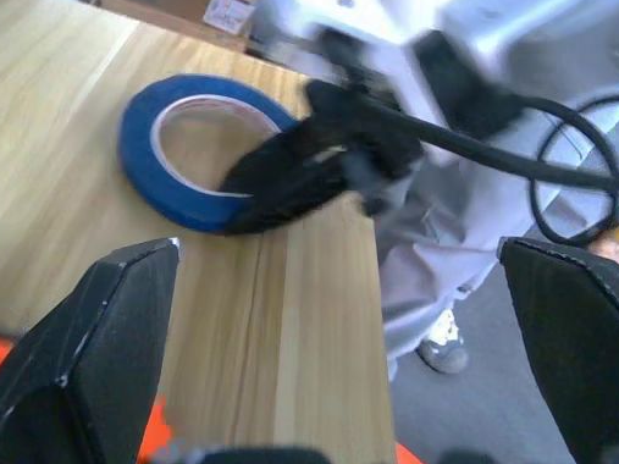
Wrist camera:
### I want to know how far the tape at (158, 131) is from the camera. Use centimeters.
28 centimetres

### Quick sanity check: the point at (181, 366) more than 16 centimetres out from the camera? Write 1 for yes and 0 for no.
1

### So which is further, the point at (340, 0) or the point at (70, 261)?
The point at (70, 261)

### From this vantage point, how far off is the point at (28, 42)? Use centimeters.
31 centimetres

